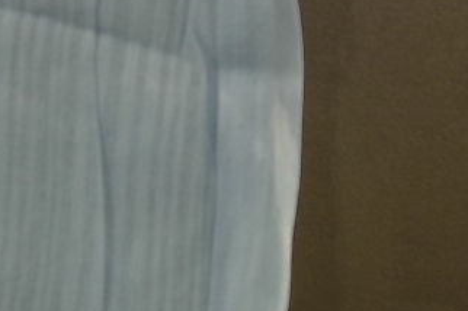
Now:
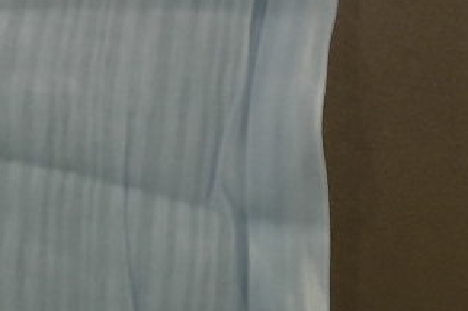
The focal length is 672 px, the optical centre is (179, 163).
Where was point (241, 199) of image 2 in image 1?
[214, 45]
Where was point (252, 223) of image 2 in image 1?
[223, 70]
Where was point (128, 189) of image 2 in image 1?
[99, 34]
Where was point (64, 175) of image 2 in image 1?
[36, 18]
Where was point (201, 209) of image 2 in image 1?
[172, 56]
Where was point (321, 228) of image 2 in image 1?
[296, 77]
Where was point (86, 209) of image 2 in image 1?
[56, 54]
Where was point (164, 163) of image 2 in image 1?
[136, 8]
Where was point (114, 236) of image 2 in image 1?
[83, 81]
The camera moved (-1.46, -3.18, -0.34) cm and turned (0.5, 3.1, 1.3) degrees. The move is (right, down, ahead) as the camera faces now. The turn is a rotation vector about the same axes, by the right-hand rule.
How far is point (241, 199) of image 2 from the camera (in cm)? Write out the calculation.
In image 1: (214, 45)
Lens distortion: small
Corrected for the turn = (214, 45) rotated by (-0.5, -3.1, -1.3) degrees = (175, 51)
Shift in y = 51 - 199 = -148 px
Pixels from centre = 51 - 163 = -112 px
Depth = (focal length × move down - pixels from centre × move ahead) / shift = (672 × (-3.18) - (-112) × (-0.34)) / (-148) = (-2136.96 - 38.08) / (-148) = -2175.04 / (-148) = 14.7 cm
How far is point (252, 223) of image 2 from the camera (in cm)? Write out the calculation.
In image 1: (223, 70)
Lens distortion: small
Corrected for the turn = (223, 70) rotated by (-0.5, -3.1, -1.3) degrees = (185, 76)
Shift in y = 76 - 223 = -147 px
Pixels from centre = 76 - 163 = -87 px
Depth = (focal length × move down - pixels from centre × move ahead) / shift = (672 × (-3.18) - (-87) × (-0.34)) / (-147) = (-2136.96 - 29.58) / (-147) = -2166.54 / (-147) = 14.7 cm
